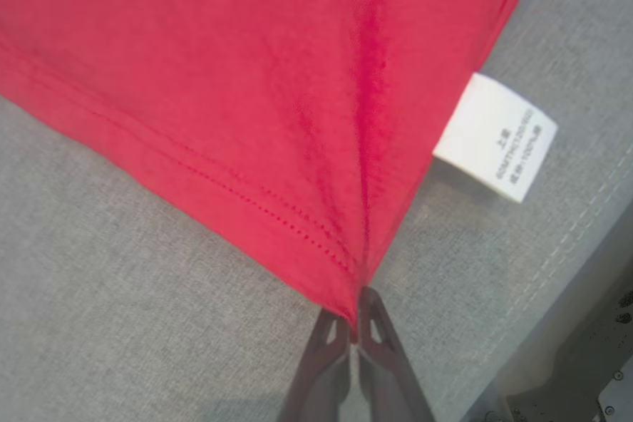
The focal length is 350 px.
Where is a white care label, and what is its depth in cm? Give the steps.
Location: (495, 135)
Edges: (453, 114), (543, 161)
Span in pixels = sqrt((543 - 453)**2 + (161 - 114)**2) = 102 px
Real span ~ 2.9 cm
Distance = focal length * real span / span in pixels = 350 * 2.9 / 102 = 10.0 cm
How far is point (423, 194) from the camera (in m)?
0.124
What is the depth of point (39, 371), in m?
0.134
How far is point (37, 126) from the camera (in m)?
0.132
